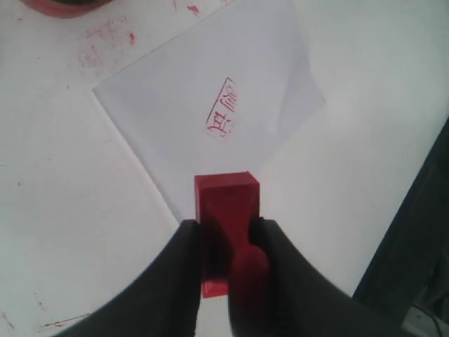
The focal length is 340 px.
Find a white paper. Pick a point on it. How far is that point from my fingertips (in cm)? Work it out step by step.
Where the fingertips would meet: pixel (228, 244), depth ~ 12.0 cm
White paper: pixel (162, 84), depth ~ 19.7 cm
Forward = object depth - fingertip depth = 19.7 - 12.0 = 7.7 cm
Right of the fingertips ~ -3.6 cm
Down from the fingertips ~ -7.1 cm
Straight-line distance = sqrt(forward**2 + right**2 + down**2) = sqrt(7.7**2 + (-3.6)**2 + (-7.1)**2) = 11.1 cm
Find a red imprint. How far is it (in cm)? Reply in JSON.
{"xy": [221, 118], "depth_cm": 22.1}
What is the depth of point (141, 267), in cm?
19.2
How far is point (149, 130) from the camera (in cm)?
19.3
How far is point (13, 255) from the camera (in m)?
0.157
